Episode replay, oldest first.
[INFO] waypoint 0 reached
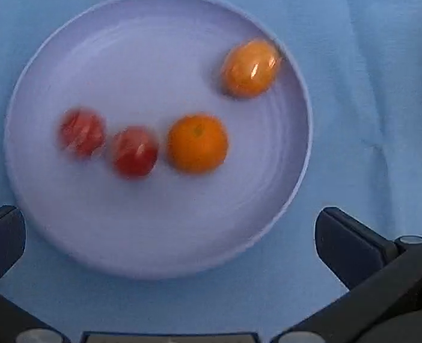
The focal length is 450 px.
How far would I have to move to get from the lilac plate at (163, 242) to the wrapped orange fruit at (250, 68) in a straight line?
about 125 mm
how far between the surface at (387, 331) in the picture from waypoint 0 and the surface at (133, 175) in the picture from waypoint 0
about 231 mm
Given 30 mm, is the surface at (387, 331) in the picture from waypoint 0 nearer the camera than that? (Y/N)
N
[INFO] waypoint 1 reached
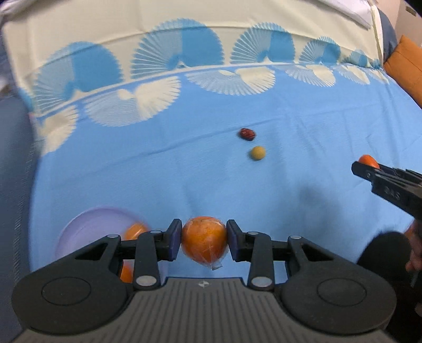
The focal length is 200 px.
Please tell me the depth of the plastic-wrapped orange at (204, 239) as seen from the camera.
about 122 mm
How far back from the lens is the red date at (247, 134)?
about 379 mm
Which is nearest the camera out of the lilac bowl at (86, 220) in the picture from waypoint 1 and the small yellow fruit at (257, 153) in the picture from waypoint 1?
the lilac bowl
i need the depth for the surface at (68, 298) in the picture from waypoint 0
about 268 mm
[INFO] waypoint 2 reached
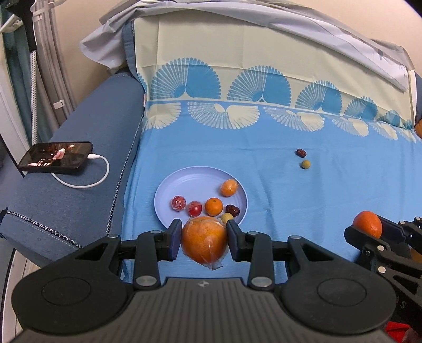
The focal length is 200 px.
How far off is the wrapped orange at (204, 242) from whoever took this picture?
about 121 mm
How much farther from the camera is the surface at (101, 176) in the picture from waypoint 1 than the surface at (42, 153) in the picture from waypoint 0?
61 mm
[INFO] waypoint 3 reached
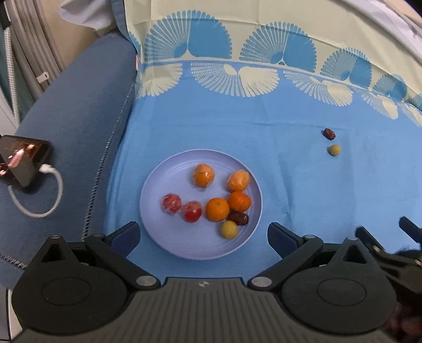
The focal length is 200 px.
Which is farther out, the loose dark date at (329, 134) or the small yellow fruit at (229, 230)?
the loose dark date
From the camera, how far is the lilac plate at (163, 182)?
about 346 mm
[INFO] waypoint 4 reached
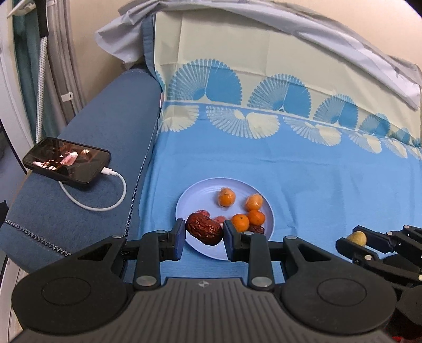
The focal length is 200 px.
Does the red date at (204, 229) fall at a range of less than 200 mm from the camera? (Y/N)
Y
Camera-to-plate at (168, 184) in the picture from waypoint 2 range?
about 455 mm
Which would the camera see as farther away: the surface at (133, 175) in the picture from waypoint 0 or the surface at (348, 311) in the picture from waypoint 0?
the surface at (133, 175) in the picture from waypoint 0
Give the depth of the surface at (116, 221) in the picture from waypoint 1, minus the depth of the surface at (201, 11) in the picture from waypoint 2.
-235 mm
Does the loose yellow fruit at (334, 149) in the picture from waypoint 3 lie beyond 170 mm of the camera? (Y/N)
Y
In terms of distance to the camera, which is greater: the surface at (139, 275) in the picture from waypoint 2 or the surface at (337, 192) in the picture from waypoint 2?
the surface at (337, 192) in the picture from waypoint 2
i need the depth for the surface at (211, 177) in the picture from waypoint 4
about 488 mm
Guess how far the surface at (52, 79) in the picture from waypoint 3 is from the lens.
about 602 mm
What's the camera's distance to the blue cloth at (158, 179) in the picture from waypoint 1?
about 343 mm
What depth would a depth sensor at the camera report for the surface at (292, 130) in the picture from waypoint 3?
about 427 mm
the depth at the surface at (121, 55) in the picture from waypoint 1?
about 416 mm
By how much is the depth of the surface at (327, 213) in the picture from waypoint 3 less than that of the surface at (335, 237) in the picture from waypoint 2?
52 mm
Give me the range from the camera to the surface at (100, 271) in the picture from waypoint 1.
about 59 mm
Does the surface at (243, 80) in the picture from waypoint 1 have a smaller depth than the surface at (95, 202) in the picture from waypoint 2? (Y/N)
N
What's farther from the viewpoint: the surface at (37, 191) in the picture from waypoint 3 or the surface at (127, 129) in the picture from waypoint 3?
the surface at (127, 129) in the picture from waypoint 3
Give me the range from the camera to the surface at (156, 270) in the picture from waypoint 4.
about 66 mm
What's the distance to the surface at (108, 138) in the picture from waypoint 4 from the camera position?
about 334 mm
